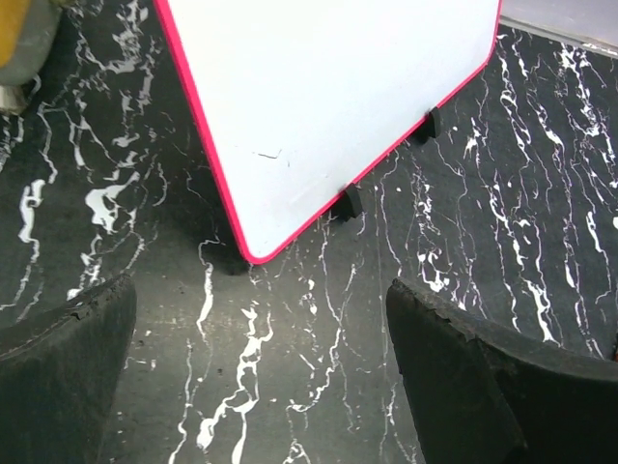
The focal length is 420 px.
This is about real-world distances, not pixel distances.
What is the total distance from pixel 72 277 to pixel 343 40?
0.267m

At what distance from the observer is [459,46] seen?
0.452 m

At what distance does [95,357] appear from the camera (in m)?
0.108

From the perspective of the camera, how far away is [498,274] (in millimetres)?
459

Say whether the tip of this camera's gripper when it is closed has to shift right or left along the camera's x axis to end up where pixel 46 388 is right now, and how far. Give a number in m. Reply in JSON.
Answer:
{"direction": "left", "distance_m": 0.039}

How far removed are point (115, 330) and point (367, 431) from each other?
28.3 centimetres

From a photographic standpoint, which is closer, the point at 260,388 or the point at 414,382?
the point at 414,382

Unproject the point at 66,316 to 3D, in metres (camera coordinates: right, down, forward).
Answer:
(-0.060, 0.021, 0.097)

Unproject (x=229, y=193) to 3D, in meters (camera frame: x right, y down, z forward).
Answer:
(-0.053, -0.025, 0.275)

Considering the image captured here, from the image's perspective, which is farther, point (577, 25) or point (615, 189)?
point (577, 25)

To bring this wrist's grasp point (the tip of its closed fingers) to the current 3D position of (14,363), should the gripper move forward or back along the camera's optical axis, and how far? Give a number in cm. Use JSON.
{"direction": "back", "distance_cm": 7.5}

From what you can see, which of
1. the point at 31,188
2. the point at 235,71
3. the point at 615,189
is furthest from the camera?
the point at 615,189

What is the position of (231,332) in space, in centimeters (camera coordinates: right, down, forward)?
(-6.3, 8.0, 33.1)

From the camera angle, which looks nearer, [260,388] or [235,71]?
[235,71]

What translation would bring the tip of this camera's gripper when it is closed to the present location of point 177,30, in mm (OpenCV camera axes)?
(-49, -121, 56)

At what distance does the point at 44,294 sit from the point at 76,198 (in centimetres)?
7.9

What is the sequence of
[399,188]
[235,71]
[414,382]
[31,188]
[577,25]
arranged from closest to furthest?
[414,382]
[235,71]
[31,188]
[399,188]
[577,25]

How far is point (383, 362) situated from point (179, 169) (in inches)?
9.72

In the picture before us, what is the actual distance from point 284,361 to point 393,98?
25.2 centimetres

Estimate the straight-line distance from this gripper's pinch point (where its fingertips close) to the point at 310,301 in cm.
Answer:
22.2

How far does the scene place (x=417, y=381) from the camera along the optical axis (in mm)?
122

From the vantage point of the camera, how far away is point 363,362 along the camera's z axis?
0.367 meters

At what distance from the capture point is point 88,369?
104 millimetres

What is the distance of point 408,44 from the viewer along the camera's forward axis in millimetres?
378

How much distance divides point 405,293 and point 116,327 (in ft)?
0.298

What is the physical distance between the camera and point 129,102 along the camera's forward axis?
0.360 metres

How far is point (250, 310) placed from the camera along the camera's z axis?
1.124ft
